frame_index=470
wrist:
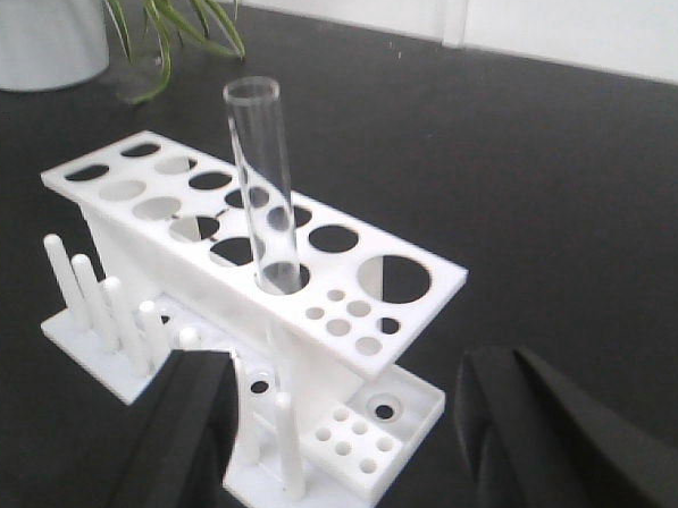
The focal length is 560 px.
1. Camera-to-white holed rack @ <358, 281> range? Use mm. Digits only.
238
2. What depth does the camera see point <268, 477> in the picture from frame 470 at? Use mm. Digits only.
259
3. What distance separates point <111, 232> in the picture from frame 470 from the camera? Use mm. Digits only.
309
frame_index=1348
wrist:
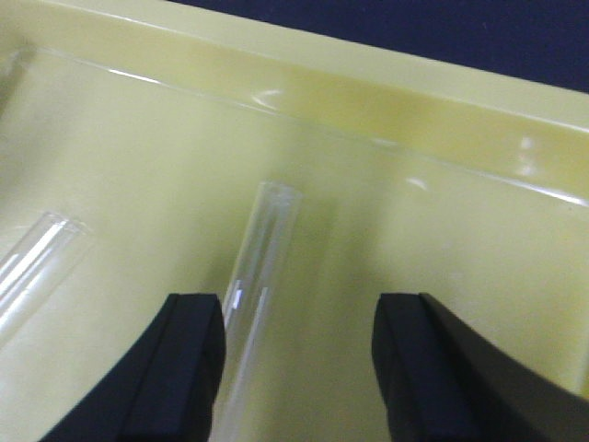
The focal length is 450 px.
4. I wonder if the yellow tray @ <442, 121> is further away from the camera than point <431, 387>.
Yes
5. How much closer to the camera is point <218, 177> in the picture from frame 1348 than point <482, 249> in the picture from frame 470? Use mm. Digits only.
205
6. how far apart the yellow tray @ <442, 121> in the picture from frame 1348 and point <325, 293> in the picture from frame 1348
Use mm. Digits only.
78
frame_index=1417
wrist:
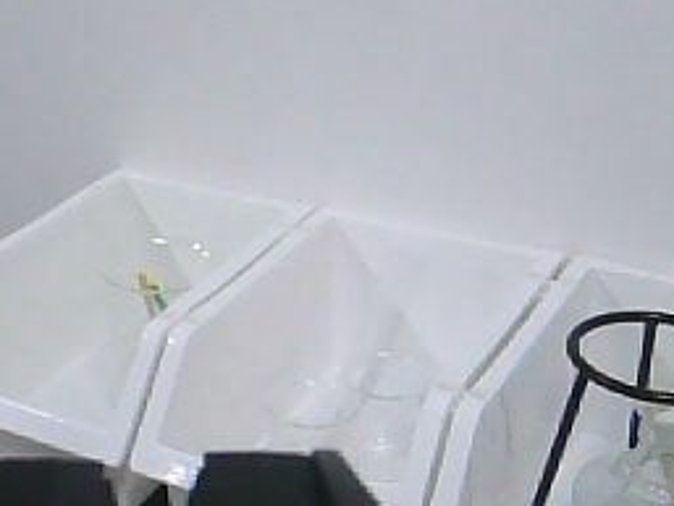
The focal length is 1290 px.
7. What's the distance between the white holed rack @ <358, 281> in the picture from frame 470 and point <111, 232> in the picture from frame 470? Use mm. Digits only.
152
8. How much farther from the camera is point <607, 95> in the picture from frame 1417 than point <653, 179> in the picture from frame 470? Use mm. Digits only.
245
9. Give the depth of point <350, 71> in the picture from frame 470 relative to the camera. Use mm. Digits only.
715
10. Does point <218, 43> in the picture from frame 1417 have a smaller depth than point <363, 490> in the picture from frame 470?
No
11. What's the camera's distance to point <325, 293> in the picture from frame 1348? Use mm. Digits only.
179
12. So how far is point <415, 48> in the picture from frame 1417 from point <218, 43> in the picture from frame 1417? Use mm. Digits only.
133
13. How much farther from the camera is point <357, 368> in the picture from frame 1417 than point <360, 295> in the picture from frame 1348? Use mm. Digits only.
659
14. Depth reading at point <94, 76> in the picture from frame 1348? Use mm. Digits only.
228
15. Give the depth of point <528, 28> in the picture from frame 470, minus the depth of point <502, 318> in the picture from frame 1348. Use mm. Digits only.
543
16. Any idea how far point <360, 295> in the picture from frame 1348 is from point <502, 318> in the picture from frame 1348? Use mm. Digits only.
51
